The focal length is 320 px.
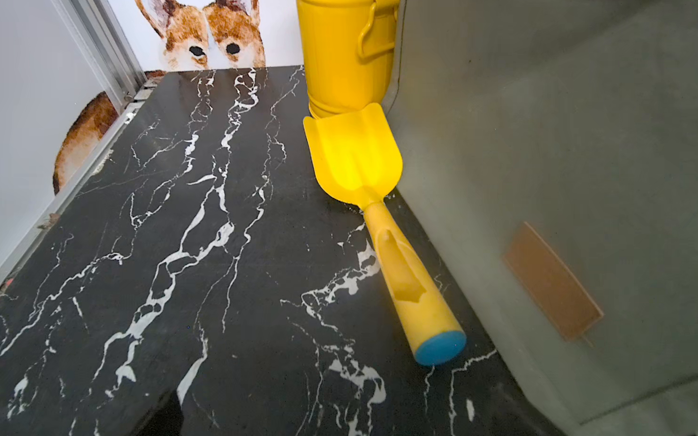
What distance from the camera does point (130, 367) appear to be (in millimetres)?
169

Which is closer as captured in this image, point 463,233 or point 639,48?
point 639,48

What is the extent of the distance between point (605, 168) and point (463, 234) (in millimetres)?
92

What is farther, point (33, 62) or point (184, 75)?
point (184, 75)

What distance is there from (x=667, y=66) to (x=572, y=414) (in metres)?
0.137

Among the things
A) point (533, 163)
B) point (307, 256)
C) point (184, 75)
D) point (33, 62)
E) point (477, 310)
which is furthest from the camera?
point (184, 75)

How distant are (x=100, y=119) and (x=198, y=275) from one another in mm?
290

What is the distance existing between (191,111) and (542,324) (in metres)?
0.353

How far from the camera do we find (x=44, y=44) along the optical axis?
310 millimetres

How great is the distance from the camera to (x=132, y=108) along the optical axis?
34.8 centimetres

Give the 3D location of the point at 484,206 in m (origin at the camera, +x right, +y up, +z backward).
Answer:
(0.075, 0.006, -0.182)

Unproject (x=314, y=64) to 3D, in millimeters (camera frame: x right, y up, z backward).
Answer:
(-29, 117, -260)

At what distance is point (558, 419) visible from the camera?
14.7 centimetres

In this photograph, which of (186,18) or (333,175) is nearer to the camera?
(333,175)

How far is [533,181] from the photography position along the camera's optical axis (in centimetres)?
14.6

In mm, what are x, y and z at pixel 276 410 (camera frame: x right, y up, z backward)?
(-36, -89, -154)

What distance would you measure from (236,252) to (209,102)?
0.674ft

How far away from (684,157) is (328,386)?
0.514ft

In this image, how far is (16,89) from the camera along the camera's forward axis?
284mm

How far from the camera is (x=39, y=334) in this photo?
0.182m

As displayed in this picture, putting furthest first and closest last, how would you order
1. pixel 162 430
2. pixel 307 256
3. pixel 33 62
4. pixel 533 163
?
pixel 33 62
pixel 307 256
pixel 533 163
pixel 162 430

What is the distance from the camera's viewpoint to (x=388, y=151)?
0.809 feet

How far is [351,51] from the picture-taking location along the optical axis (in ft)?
0.808
